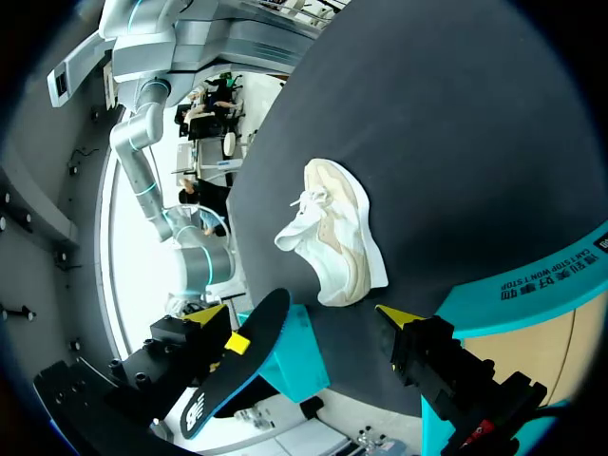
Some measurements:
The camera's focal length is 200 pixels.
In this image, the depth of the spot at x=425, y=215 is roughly 26.1 centimeters.
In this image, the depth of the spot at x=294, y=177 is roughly 53.6 centimeters.
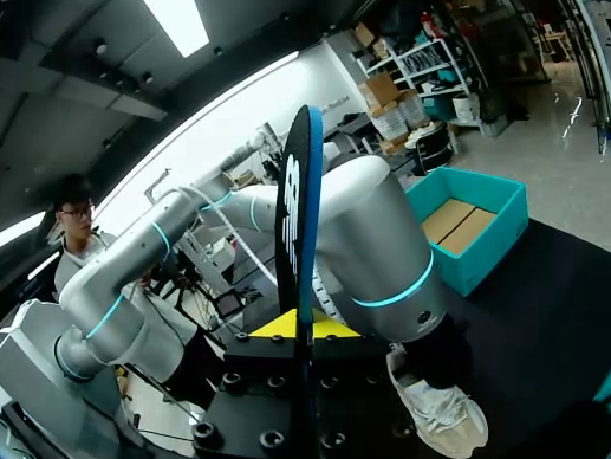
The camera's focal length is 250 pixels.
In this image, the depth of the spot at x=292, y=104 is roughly 429.9 centimeters.
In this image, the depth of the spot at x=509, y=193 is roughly 49.7 centimeters.
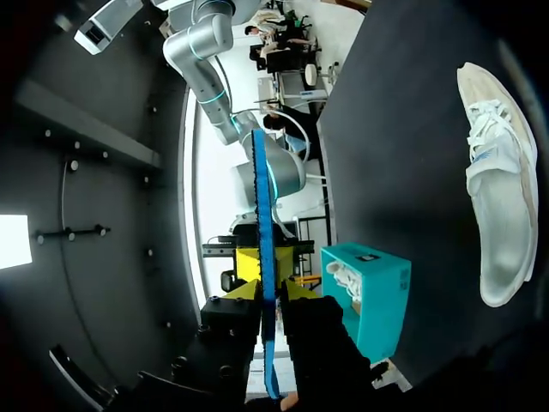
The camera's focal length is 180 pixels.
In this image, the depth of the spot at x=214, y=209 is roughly 319.7 centimeters.
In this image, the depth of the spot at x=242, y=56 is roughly 325.9 centimeters.
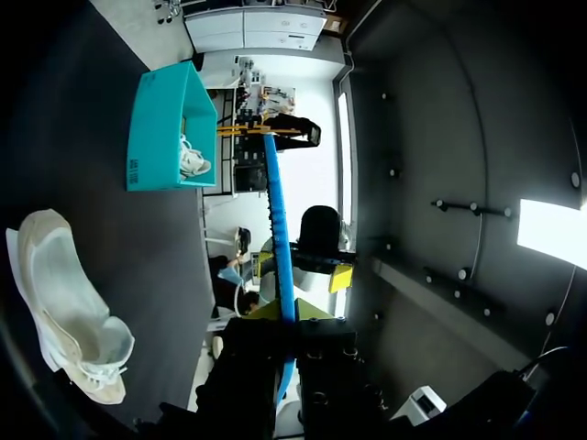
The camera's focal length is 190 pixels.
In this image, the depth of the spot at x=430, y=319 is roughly 198.0 centimeters.
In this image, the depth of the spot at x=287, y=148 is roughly 231.6 centimeters.
